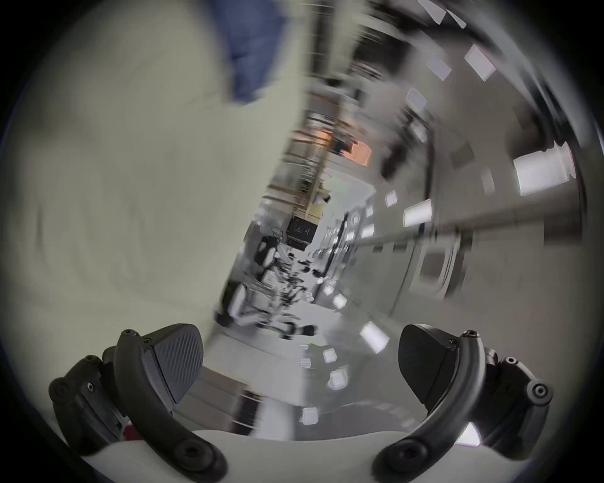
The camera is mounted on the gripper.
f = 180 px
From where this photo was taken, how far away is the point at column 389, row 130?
approximately 633.7 cm
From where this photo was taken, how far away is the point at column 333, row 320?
approximately 578.9 cm
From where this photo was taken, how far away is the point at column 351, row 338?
approximately 569.0 cm
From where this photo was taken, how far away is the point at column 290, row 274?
approximately 384.9 cm
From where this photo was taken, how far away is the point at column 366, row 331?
approximately 425.9 cm
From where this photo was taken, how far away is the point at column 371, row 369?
approximately 511.1 cm
